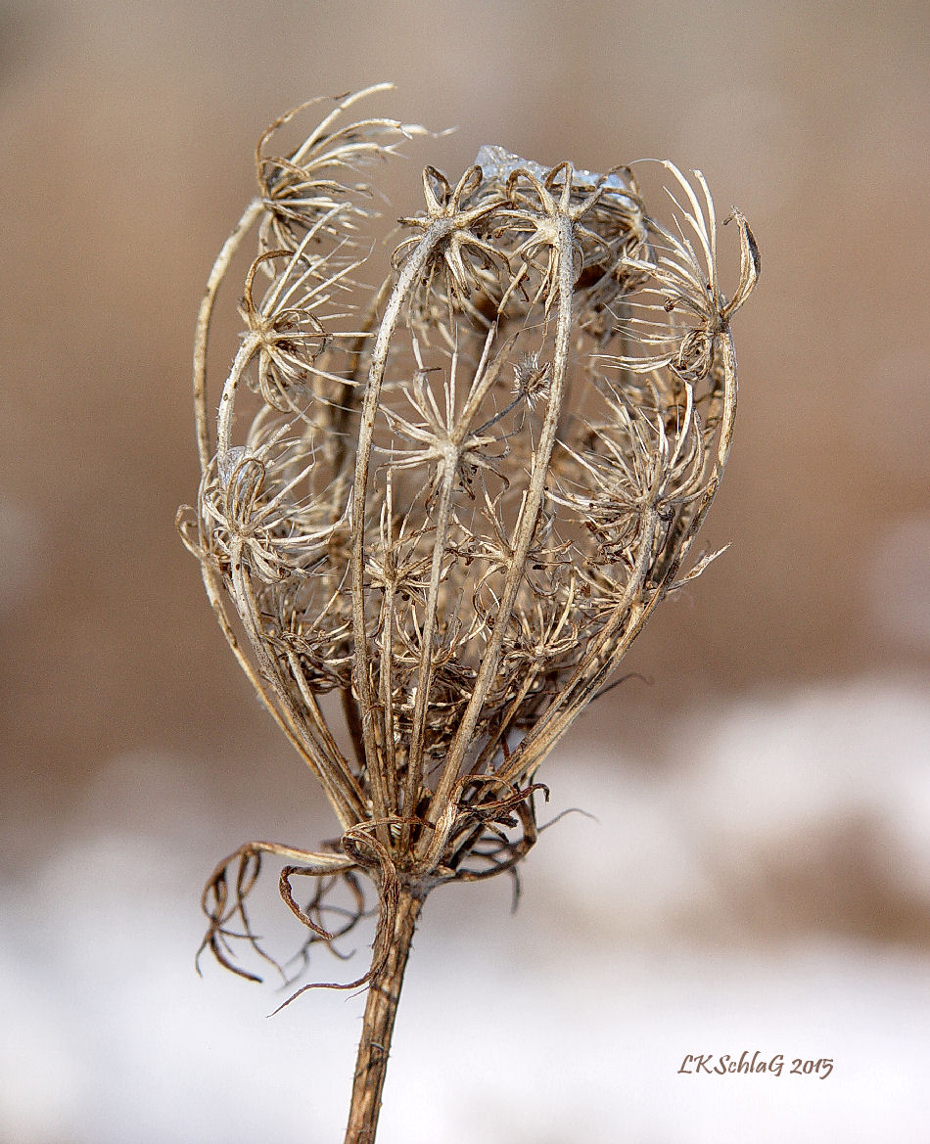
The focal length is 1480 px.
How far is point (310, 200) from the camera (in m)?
0.098
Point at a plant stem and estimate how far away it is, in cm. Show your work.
Location: (380, 1024)
Edges: (354, 1143), (407, 889)
Apparent size = sqrt((407 - 354)**2 + (1143 - 889)**2) = 259 px
True size ~ 1.7 cm
Distance from the camera = focal length * true size / apparent size = 1480 * 1.7 / 259 = 9.7 cm
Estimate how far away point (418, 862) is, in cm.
9.4
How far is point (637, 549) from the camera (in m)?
0.091
